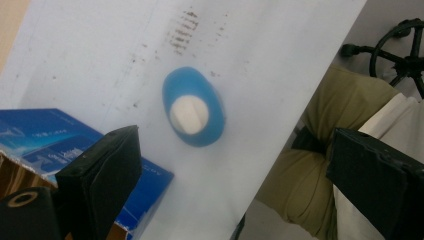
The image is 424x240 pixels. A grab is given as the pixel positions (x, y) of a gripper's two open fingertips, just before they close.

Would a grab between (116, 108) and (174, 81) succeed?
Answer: No

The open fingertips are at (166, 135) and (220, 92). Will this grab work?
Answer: Yes

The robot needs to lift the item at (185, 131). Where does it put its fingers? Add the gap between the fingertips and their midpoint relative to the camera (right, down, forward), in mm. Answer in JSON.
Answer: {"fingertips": [[161, 122], [221, 94]], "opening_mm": 64, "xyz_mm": [-20, -11, 204]}

